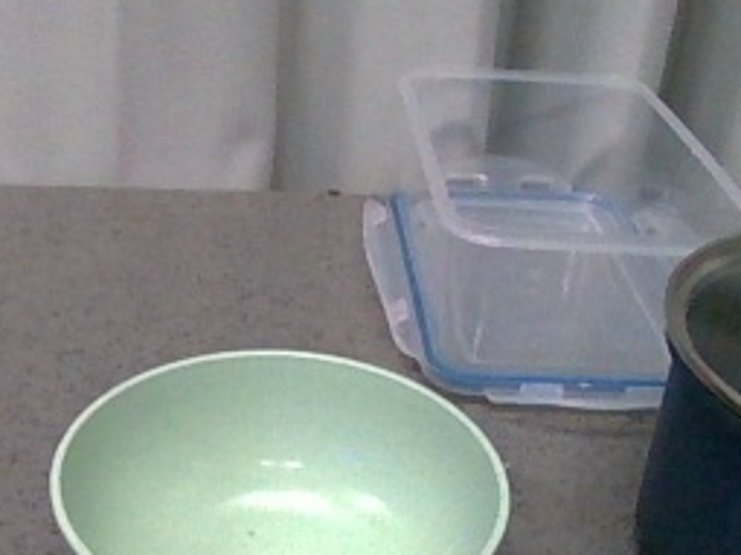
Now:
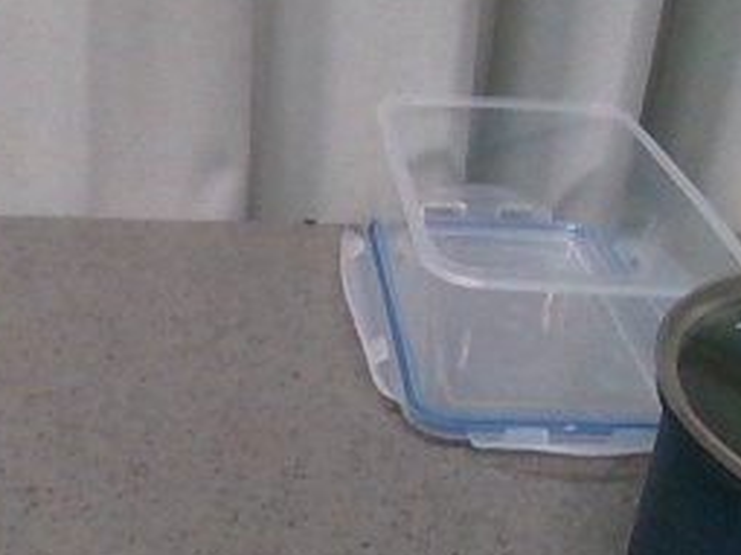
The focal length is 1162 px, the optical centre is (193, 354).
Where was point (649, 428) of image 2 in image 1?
[660, 384]
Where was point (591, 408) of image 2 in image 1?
[605, 366]
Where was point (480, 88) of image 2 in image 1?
[502, 62]
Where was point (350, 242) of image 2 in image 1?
[372, 211]
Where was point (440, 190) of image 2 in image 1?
[461, 162]
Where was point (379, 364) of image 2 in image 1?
[399, 325]
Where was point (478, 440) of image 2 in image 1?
[494, 395]
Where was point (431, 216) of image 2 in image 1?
[453, 186]
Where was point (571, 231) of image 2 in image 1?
[589, 201]
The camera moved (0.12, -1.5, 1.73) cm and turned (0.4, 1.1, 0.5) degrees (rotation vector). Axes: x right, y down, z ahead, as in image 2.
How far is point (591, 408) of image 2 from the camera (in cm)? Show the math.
Match in image 1: (605, 366)
Lens distortion: small
Corrected for the turn = (605, 366) rotated by (-0.4, -1.1, -0.5) degrees = (580, 371)
Parallax in y = 371 − 408 = -37 px
Pixels from centre = 371 − 354 = 17 px
Depth = (focal length × move down − pixels from centre × move ahead) / parallax = (1162 × (-1.5) − 17 × 1.73) / (-37) = (-1743 − 29.41) / (-37) = -1772.41 / (-37) = 47.9 cm
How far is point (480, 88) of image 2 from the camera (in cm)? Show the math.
Match in image 1: (502, 62)
Lens distortion: small
Corrected for the turn = (502, 62) rotated by (-0.4, -1.1, -0.5) degrees = (475, 69)
Parallax in y = 69 − 88 = -19 px
Pixels from centre = 69 − 354 = -285 px
Depth = (focal length × move down − pixels from centre × move ahead) / parallax = (1162 × (-1.5) − (-285) × 1.73) / (-19) = (-1743 − (-493.05)) / (-19) = -1249.95 / (-19) = 65.8 cm
